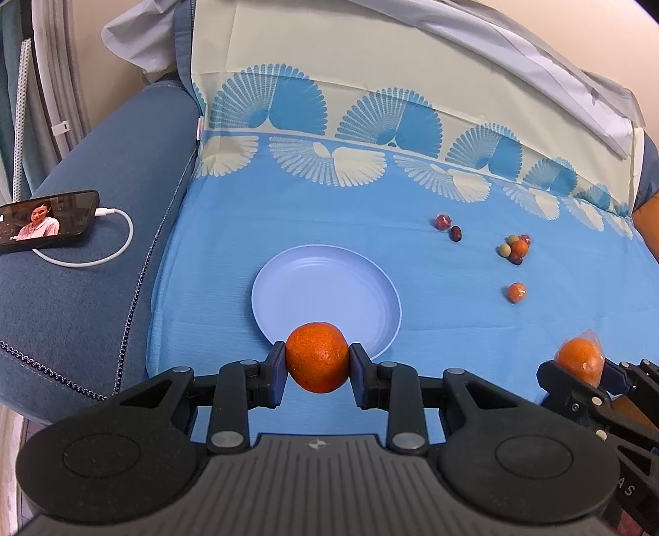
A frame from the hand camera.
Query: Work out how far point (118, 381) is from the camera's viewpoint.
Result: 24.4 centimeters
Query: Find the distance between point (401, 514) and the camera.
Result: 3.8 centimeters
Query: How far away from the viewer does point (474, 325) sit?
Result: 44.1 centimeters
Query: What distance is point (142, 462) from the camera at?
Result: 4.4 centimeters
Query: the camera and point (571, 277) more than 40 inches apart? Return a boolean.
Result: false
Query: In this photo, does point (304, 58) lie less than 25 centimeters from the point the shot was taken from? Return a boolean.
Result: false
